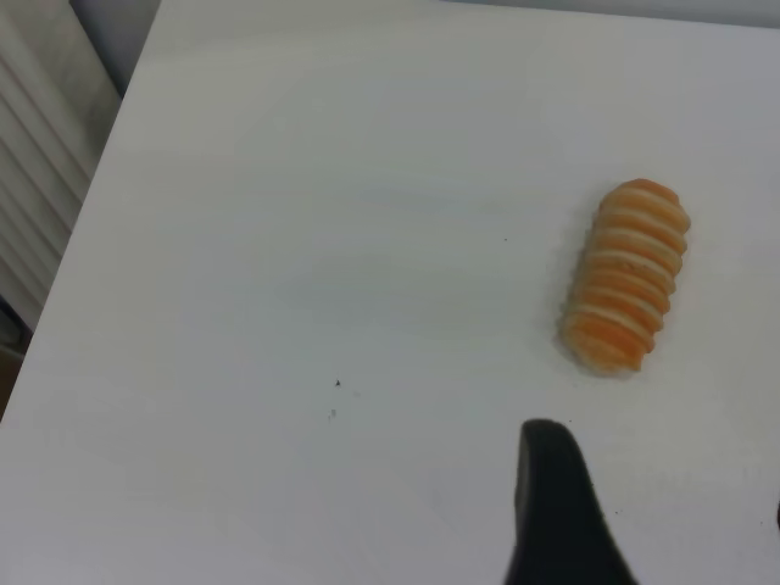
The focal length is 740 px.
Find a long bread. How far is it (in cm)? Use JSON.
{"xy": [625, 278], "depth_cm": 48.3}
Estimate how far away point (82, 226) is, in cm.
55.8
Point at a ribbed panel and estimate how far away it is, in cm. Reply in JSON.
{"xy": [44, 184], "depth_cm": 72.6}
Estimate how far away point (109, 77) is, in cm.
72.9
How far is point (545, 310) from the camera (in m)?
0.522
